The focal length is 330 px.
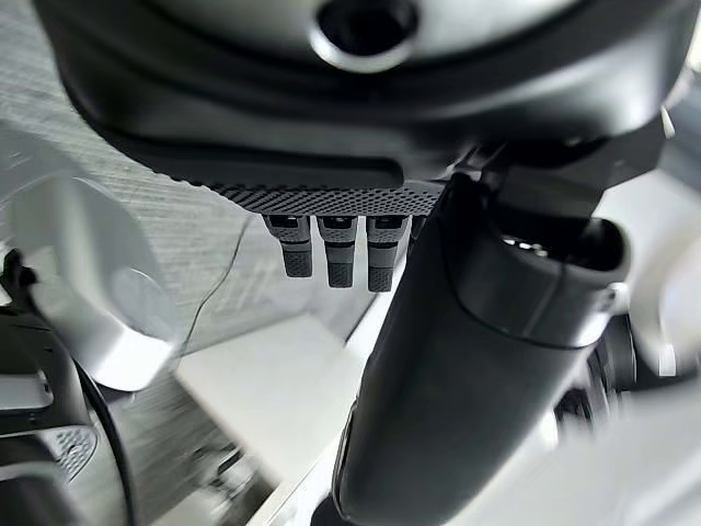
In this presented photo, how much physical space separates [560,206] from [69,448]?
11.49 inches

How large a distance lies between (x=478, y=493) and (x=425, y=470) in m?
0.014

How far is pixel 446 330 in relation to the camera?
6.9cm

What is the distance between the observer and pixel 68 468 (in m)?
0.203

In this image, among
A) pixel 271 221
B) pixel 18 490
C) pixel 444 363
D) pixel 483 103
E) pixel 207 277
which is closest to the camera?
pixel 483 103

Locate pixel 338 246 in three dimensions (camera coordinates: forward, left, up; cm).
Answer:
(16.0, 1.3, 1.4)

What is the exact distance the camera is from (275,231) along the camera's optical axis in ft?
0.445

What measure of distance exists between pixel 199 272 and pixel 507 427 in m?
1.367

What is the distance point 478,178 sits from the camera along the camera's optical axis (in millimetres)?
63

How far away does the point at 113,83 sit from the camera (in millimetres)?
52

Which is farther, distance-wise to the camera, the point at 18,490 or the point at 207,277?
the point at 207,277

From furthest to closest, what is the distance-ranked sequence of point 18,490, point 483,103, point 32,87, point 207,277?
point 207,277 > point 32,87 > point 18,490 > point 483,103

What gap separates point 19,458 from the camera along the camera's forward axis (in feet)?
0.578

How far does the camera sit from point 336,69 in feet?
0.164

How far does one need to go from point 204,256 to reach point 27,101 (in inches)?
27.26

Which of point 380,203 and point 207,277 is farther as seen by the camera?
point 207,277

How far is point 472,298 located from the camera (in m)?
0.065

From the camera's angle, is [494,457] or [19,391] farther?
[19,391]

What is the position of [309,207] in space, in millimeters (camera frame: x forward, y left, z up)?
(100, 17, 20)

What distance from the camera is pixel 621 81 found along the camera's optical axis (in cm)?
4.6

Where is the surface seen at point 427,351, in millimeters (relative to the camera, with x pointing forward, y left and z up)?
(73, -13, -17)

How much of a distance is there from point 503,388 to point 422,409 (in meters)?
0.020

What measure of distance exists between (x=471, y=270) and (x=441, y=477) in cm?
5.8
